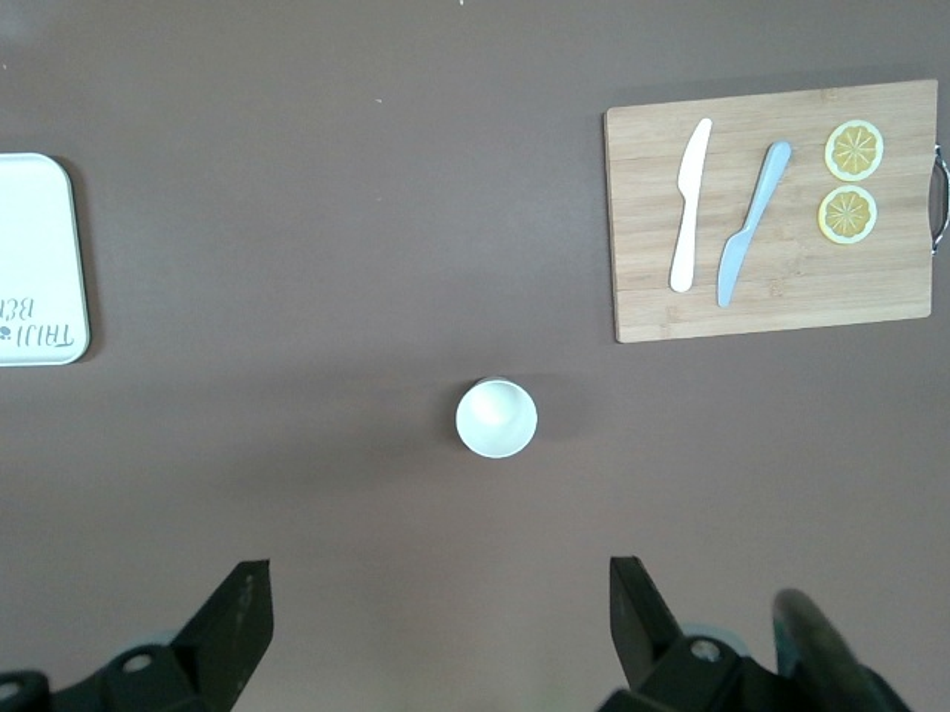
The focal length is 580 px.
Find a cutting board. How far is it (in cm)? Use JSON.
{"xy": [803, 281], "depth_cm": 59.3}
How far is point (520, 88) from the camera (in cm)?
58.2
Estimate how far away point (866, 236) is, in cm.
58.6
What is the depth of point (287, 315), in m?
0.616
